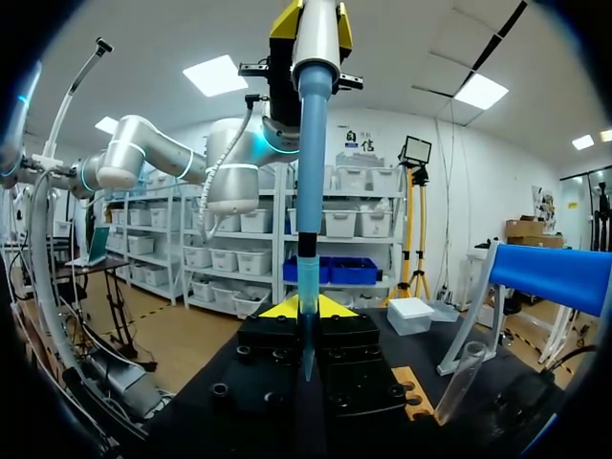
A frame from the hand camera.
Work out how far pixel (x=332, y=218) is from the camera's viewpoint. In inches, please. 67.7 in
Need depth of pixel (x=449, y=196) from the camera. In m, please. 2.183 m
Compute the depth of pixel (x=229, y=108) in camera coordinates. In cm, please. 232.1 cm
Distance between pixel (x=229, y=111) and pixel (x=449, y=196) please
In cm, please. 325.9 cm
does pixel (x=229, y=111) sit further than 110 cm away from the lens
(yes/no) Yes
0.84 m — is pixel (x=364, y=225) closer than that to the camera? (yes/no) No
